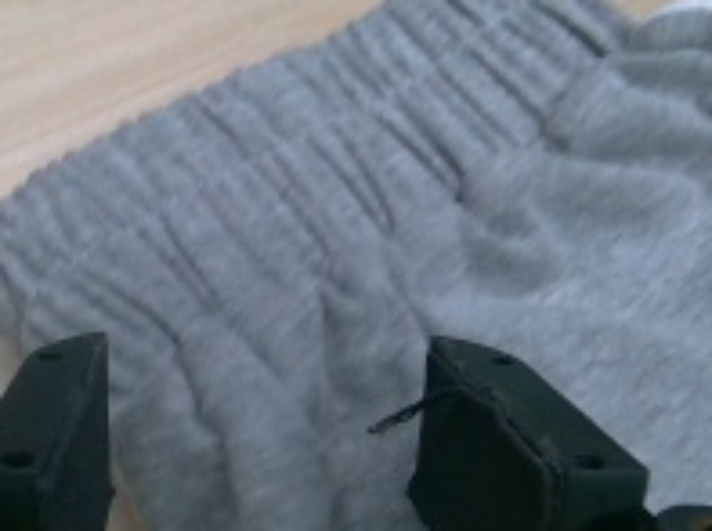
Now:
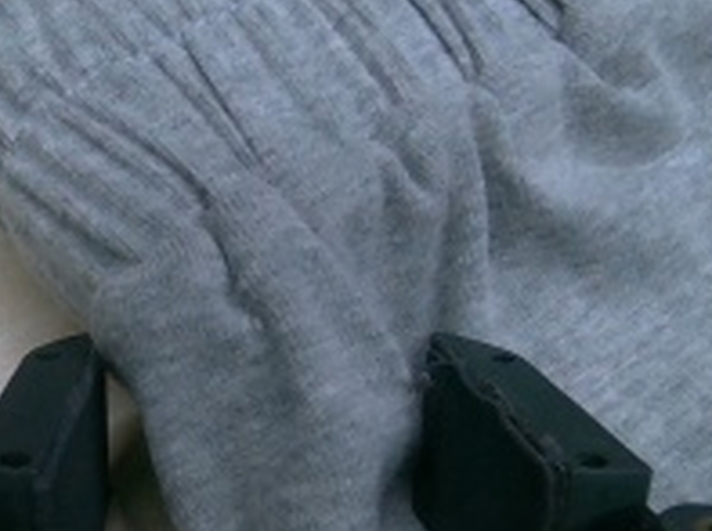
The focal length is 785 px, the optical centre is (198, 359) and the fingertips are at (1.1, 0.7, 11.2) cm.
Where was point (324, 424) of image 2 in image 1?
[268, 514]
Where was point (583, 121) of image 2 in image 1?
[478, 264]
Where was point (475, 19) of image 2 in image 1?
[390, 187]
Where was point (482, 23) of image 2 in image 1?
[396, 189]
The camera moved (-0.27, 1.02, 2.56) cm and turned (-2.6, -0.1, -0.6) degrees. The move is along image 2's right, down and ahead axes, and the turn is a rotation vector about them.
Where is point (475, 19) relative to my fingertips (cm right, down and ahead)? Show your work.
Same point in image 1: (390, 187)
Lens distortion: small
Without the rotation = (390, 187) rotated by (2.6, 0.1, 0.6) degrees = (396, 151)
Parallax in y = 151 − 19 = 132 px
Pixels from centre = 151 − 359 = -208 px
Depth = (focal length × move down − pixels from centre × move ahead) / parallax = (785 × 1.02 − (-208) × 2.56) / 132 = (800.7 − (-532.48)) / 132 = 1333.18 / 132 = 10.1 cm
Right of the camera = (x − centre x) × depth / focal length = (475 − 198) × 10.1 / 785 = 3.6 cm
Down from the camera = (y − centre y) × depth / focal length = (19 − 359) × 10.1 / 785 = -4.4 cm
Offset = (right, down, depth) − fingertips = (3.6, -4.4, 10.1) − (1.1, 0.7, 11.2) = (2.5, -5.1, -1.1) cm
Between the fingers? no
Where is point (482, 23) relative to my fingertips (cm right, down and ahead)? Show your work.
Same point in image 1: (396, 189)
Lens distortion: small
Without the rotation = (396, 189) rotated by (2.6, 0.1, 0.6) degrees = (402, 153)
Parallax in y = 153 − 23 = 130 px
Pixels from centre = 153 − 359 = -206 px
Depth = (focal length × move down − pixels from centre × move ahead) / parallax = (785 × 1.02 − (-206) × 2.56) / 130 = (800.7 − (-527.36)) / 130 = 1328.06 / 130 = 10.2 cm
Right of the camera = (x − centre x) × depth / focal length = (482 − 198) × 10.2 / 785 = 3.7 cm
Down from the camera = (y − centre y) × depth / focal length = (23 − 359) × 10.2 / 785 = -4.4 cm
Offset = (right, down, depth) − fingertips = (3.7, -4.4, 10.2) − (1.1, 0.7, 11.2) = (2.6, -5.1, -1.0) cm
Between the fingers? no
